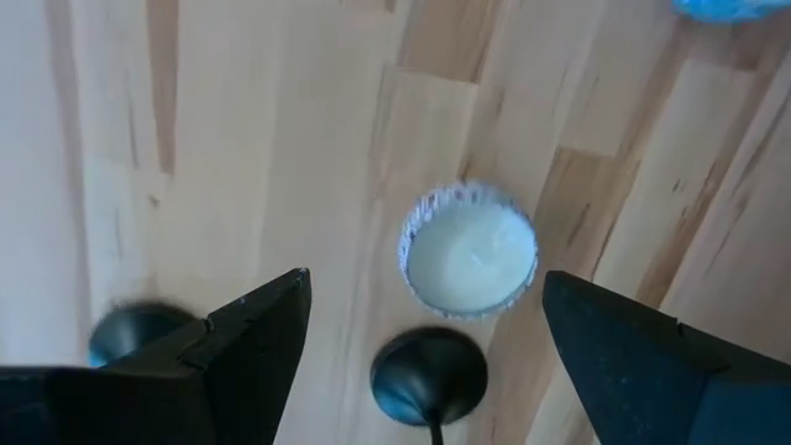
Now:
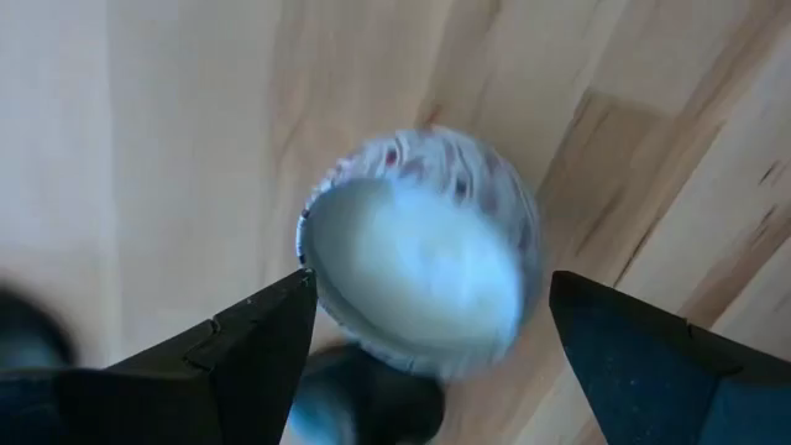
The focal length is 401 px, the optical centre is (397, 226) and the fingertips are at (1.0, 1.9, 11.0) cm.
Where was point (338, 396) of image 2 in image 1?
[410, 369]
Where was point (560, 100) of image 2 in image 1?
[542, 154]
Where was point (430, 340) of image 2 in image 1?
[484, 306]
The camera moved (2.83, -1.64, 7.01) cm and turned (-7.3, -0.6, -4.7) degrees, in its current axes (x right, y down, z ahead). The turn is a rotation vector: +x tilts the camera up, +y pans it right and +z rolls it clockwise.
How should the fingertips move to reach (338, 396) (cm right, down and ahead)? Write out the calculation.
Same point in image 1: (410, 369)
Lens distortion: small
Corrected for the turn = (410, 369) rotated by (7.3, 0.6, 4.7) degrees = (404, 314)
Parallax in y = 314 - 396 = -82 px
Pixels from centre = 314 - 226 = 88 px
Depth = (focal length * move down - pixels from centre * move ahead) / parallax = (401 * (-1.64) - 88 * 7.01) / (-82) = (-657.64 - 616.88) / (-82) = -1274.52 / (-82) = 15.5 cm
Right of the camera = (x - centre x) * depth / focal length = (338 - 397) * 15.5 / 401 = -2.3 cm
Down from the camera = (y - centre y) * depth / focal length = (396 - 226) * 15.5 / 401 = 6.6 cm
From the fingertips = (right, down, depth) - fingertips = (-2.3, 6.6, 15.5) - (1.0, 1.9, 11.0) = (-3.3, 4.7, 4.5) cm
Would closing now pinch that exact spot? no
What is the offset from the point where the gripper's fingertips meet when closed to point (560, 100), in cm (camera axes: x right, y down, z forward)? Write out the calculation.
Same point in image 1: (542, 154)
Lens distortion: small
Corrected for the turn = (542, 154) rotated by (7.3, 0.6, 4.7) degrees = (559, 112)
Parallax in y = 112 - 100 = 12 px
Pixels from centre = 112 - 226 = -114 px
Depth = (focal length * move down - pixels from centre * move ahead) / parallax = (401 * (-1.64) - (-114) * 7.01) / 12 = (-657.64 - (-799.14)) / 12 = 141.5 / 12 = 11.8 cm
Right of the camera = (x - centre x) * depth / focal length = (560 - 397) * 11.8 / 401 = 4.8 cm
Down from the camera = (y - centre y) * depth / focal length = (100 - 226) * 11.8 / 401 = -3.7 cm
From the fingertips = (right, down, depth) - fingertips = (4.8, -3.7, 11.8) - (1.0, 1.9, 11.0) = (3.8, -5.6, 0.8) cm
Would closing now pinch that exact spot? no
